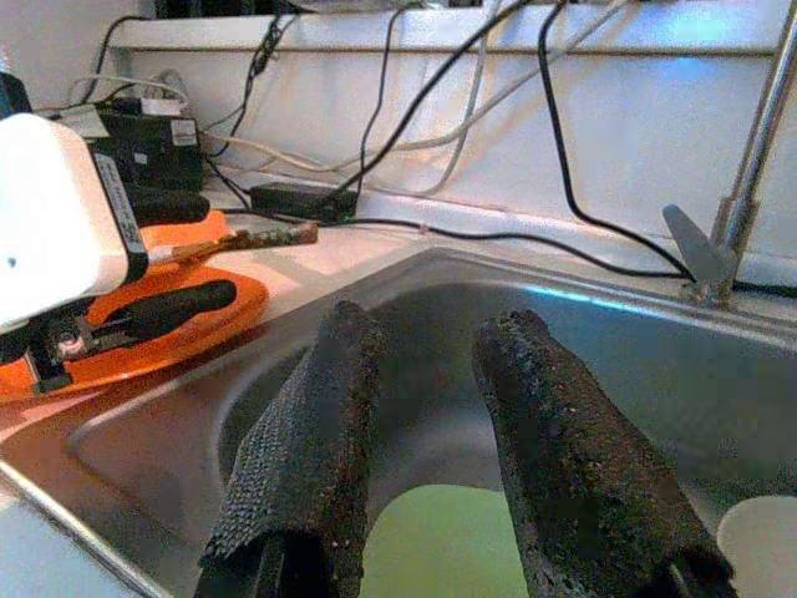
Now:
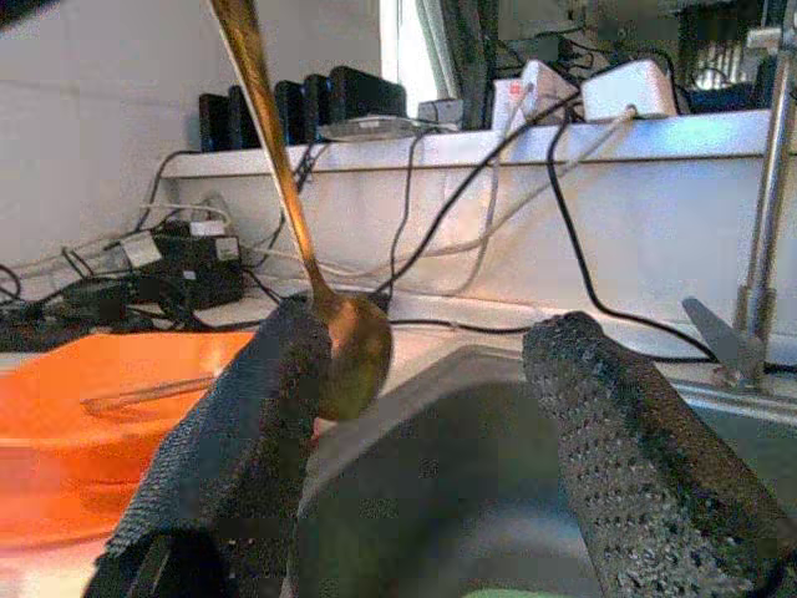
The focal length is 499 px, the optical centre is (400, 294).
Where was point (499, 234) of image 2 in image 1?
[479, 130]
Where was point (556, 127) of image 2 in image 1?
[551, 7]
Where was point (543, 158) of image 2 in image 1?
[534, 42]
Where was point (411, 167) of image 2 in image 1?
[388, 48]
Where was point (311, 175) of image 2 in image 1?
[278, 51]
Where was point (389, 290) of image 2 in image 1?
[357, 188]
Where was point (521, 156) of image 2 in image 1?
[510, 38]
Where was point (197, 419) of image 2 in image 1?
on the gripper
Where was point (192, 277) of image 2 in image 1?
[143, 161]
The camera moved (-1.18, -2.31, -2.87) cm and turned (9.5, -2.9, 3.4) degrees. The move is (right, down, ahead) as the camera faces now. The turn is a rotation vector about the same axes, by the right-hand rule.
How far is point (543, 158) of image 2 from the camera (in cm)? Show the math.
In image 1: (534, 42)
Lens distortion: small
Without the rotation = (534, 42) rotated by (-9.5, 2.9, -3.4) degrees = (539, 128)
Disparity in y = 128 - 158 = -30 px
Pixels from centre = 128 - 294 = -166 px
Depth = (focal length * move down - pixels from centre * move ahead) / disparity = (499 * (-2.31) - (-166) * (-2.87)) / (-30) = (-1152.69 - 476.42) / (-30) = -1629.11 / (-30) = 54.3 cm
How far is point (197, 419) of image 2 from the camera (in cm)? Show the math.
In image 1: it moves with the camera, so can't triangulate
Depth ~ 6.7 cm
